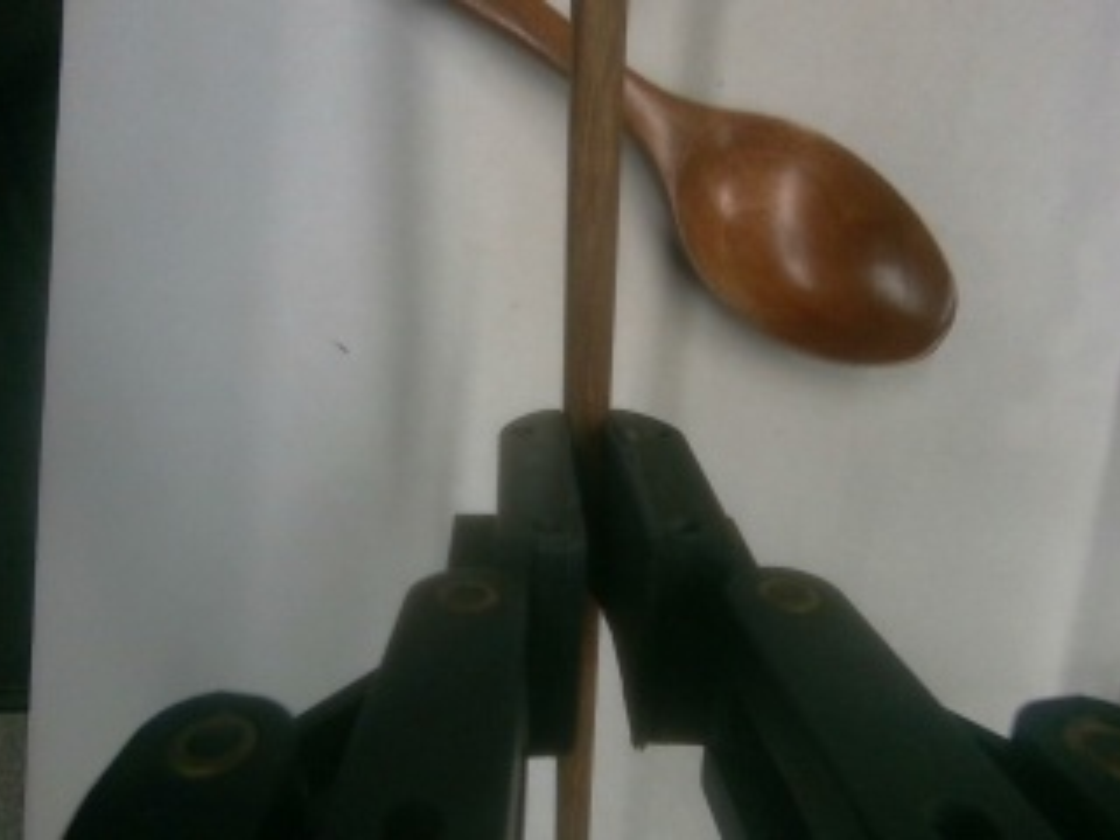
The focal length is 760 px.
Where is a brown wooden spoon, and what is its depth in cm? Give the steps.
Position in the image: (806, 236)
Opposite edges: (653, 162), (953, 313)
Span in the image = √((953 - 653)² + (313 - 162)²) = 336 px
Actual span ≈ 6.8 cm
Depth = focal length × actual span / span in the image = 760 × 6.8 / 336 = 15.4 cm
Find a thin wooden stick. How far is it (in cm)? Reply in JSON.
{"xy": [593, 208], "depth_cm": 8.1}
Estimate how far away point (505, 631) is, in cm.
6.1
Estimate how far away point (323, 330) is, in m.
0.15
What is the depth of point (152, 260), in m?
0.15
